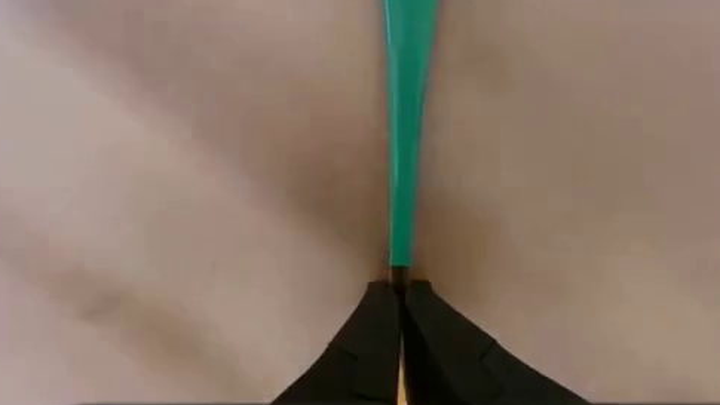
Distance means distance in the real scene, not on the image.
(1) how far apart pixel (373, 303) and pixel (597, 233)
No need to be exact. Answer in a sentence.
Solution: The 3D distance between pixel (373, 303) and pixel (597, 233) comes to 52 mm.
(2) how far apart pixel (487, 358) and pixel (167, 153)
No need to be exact. Answer in a sentence.
Solution: The 3D distance between pixel (487, 358) and pixel (167, 153) comes to 74 mm.
(3) how far apart pixel (103, 201) and pixel (362, 190)
No need to be exact. Answer in a sentence.
Solution: The 3D distance between pixel (103, 201) and pixel (362, 190) comes to 55 mm.
(4) For this image, determine the depth of pixel (167, 153). No need to be exact. Answer in a sentence.
Solution: The camera is separated from pixel (167, 153) by 100 mm.
(5) Pixel (362, 190) is less than 60 mm from camera, true?
Solution: No
(6) Need depth of pixel (103, 201) from the camera. No need to be exact. Answer in a sentence.
Solution: Pixel (103, 201) lies at roughly 102 mm from the camera.
(7) Pixel (373, 303) closer than 200 mm to the lens?
Solution: Yes
(8) What is the depth value of pixel (385, 116)? No need to be exact. Answer in a sentence.
Solution: The estimated depth of pixel (385, 116) from the camera is 97 mm.
